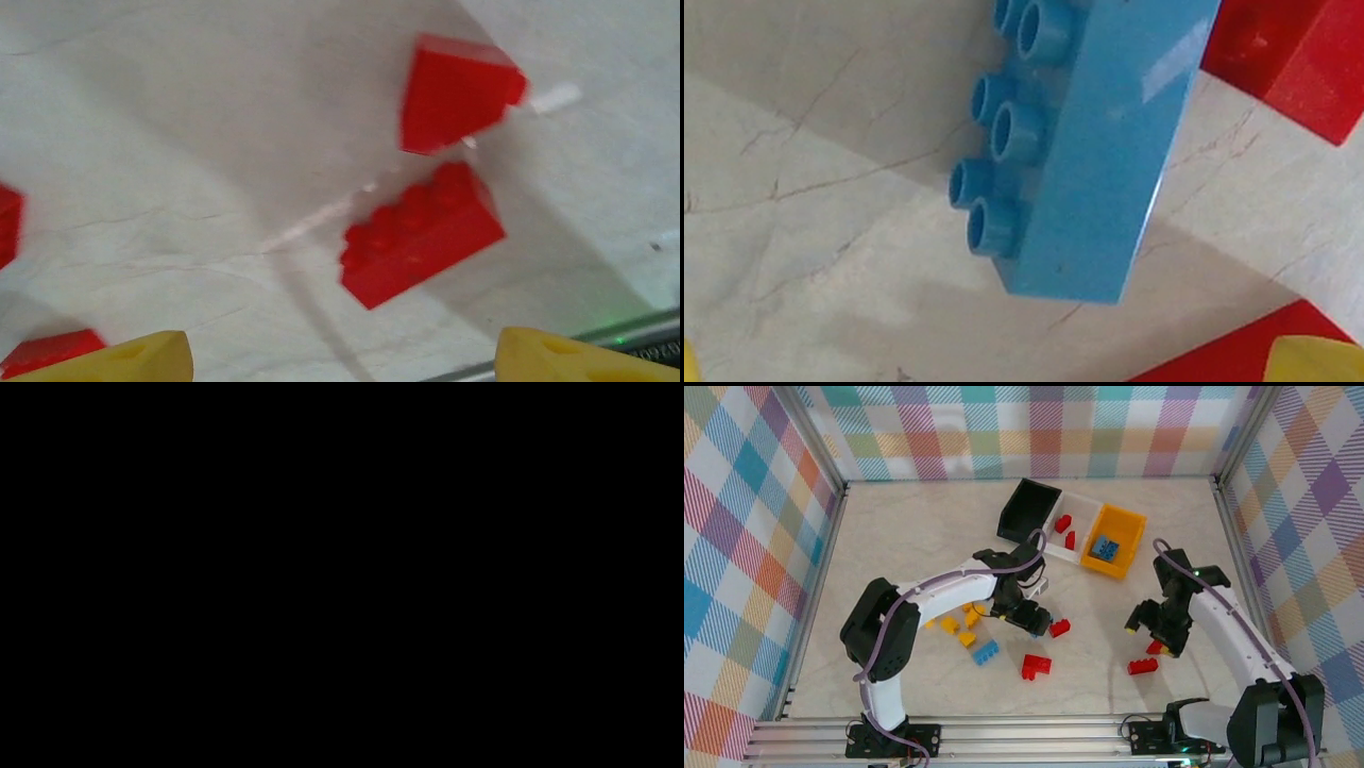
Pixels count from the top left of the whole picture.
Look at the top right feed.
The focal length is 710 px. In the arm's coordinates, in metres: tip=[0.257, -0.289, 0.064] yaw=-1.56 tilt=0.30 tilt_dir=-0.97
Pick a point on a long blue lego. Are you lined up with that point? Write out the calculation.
Long blue lego: pixel (1105, 87)
Going straight down, the gripper lands at: (921, 224)
Error right in the image ≈ 0.021 m
Error up in the image ≈ 0.035 m
Image right, in the arm's axes = (cos(yaw), sin(yaw)) = (cos(-1.56), sin(-1.56)) = (0.011, -1.000)
Image up, in the arm's axes = (-sin(yaw), cos(yaw)) = (1.000, 0.011)
Move = error right * image right + error up * image up = 0.021 * (0.011, -1.000) + 0.035 * (1.000, 0.011) = (0.035, -0.021) m
Goal = tip + move = (0.257, -0.289) + (0.035, -0.021) = (0.292, -0.310) m
Distance to move = sqrt(0.035^2 + (-0.021)^2) = 0.041 m
Lined up (within 0.02 m)? 0.041 >= 0.02, so no
